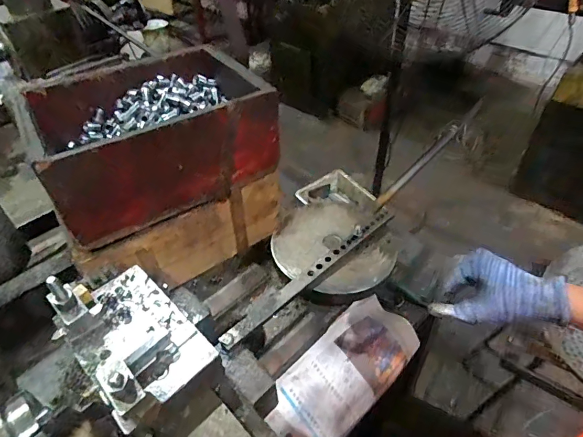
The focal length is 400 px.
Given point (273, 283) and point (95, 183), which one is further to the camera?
point (273, 283)

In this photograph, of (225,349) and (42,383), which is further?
(42,383)

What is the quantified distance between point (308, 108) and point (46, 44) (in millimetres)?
1802

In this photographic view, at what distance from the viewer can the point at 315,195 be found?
0.89 meters

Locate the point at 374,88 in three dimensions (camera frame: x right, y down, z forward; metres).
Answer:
(0.525, -0.825, 2.541)

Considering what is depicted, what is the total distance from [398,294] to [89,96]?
0.67 metres

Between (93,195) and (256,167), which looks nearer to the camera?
(93,195)

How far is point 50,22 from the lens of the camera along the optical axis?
1.04 metres

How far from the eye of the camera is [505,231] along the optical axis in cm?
176.4

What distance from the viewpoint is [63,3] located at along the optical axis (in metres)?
1.05

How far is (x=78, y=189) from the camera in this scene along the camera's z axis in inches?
20.56

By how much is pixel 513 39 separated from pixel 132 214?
263.8 centimetres

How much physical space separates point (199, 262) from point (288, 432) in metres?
0.32

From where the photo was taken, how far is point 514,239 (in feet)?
5.72

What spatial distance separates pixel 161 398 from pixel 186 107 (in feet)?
1.51

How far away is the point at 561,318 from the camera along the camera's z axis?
41.5 centimetres

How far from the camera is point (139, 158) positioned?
544 mm

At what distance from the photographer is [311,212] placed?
667mm

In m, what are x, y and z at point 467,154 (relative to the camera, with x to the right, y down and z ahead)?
(0.958, -0.349, 2.186)

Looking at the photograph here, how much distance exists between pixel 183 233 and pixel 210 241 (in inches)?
2.47

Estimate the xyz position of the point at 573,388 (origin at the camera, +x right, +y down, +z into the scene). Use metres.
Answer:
(0.467, 0.281, 0.680)

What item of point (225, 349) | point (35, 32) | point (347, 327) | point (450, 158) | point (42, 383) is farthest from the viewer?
point (450, 158)

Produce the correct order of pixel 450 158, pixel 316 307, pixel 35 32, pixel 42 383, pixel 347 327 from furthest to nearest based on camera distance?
pixel 450 158 > pixel 35 32 > pixel 42 383 > pixel 347 327 > pixel 316 307
